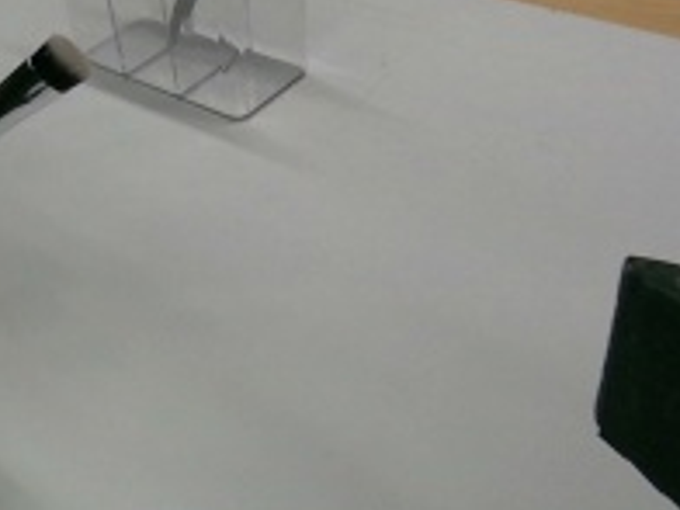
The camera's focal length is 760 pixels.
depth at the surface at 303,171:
0.345 m.
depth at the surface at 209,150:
0.357 m.
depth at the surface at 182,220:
0.322 m.
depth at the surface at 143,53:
0.381 m.
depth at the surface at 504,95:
0.387 m.
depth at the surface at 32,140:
0.365 m.
